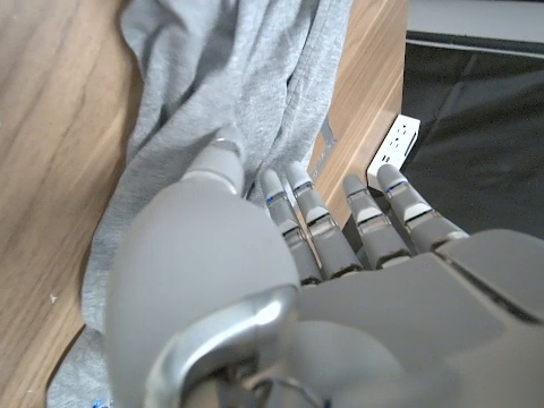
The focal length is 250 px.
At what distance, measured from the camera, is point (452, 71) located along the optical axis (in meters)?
0.57

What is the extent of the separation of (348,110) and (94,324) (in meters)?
0.35

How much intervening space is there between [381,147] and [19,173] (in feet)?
1.79

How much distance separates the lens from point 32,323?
0.14 m

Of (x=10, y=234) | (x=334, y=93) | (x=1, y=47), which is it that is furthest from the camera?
(x=334, y=93)

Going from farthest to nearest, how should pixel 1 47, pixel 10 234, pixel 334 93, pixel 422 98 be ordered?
pixel 422 98
pixel 334 93
pixel 10 234
pixel 1 47

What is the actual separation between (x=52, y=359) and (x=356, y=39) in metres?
0.38

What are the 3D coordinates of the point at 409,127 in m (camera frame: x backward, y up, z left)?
(-0.527, 0.147, -0.290)

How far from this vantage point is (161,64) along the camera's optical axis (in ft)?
0.41

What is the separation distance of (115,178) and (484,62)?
0.73m

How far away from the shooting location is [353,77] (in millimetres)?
327

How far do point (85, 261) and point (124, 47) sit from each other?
0.360 feet

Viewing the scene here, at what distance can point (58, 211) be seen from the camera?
130 millimetres

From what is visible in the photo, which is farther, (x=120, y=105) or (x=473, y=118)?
(x=473, y=118)

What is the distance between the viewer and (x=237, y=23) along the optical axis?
129 millimetres

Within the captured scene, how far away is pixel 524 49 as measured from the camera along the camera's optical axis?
0.52 metres

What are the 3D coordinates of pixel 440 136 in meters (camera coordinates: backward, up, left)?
(-0.544, 0.134, -0.367)

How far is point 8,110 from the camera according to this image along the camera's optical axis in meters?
0.10

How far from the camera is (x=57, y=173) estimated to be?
4.90 inches

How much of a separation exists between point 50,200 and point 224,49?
109mm

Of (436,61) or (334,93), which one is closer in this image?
(334,93)

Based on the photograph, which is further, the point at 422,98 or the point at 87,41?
the point at 422,98

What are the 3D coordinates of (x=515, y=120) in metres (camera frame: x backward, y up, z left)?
(-0.489, 0.150, -0.479)
